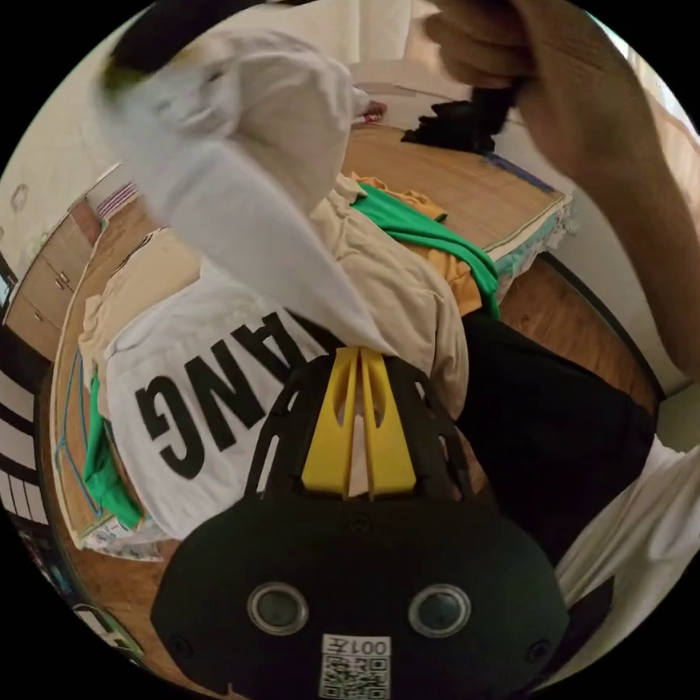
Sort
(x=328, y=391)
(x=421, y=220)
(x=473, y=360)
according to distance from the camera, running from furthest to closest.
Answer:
(x=421, y=220) → (x=473, y=360) → (x=328, y=391)

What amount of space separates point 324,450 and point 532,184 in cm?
141.9

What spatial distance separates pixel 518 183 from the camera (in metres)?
0.69

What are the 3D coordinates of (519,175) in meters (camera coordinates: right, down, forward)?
(0.860, -0.912, 0.746)

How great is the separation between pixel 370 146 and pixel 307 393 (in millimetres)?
1274

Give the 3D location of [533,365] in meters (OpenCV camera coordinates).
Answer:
(0.209, 0.018, 0.206)

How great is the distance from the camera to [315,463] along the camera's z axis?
2.65 inches

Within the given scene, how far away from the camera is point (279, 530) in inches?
1.75

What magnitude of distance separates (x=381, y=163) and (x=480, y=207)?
1.431ft

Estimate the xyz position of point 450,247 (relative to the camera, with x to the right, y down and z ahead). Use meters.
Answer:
(0.159, -0.165, 0.318)

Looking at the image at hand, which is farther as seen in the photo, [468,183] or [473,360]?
[468,183]

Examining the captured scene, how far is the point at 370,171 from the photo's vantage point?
0.66 metres

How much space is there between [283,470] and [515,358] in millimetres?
268

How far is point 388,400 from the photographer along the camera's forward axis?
0.09m

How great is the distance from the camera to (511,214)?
1.764 ft

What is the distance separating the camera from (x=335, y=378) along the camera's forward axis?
100 millimetres

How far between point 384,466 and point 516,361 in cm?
24.1

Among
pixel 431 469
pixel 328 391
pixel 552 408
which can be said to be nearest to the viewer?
pixel 431 469

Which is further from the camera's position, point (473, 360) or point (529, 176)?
point (529, 176)

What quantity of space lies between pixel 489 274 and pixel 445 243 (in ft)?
0.29

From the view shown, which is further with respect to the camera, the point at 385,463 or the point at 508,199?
the point at 508,199

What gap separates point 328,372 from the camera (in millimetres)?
103

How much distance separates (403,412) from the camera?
3.25 inches
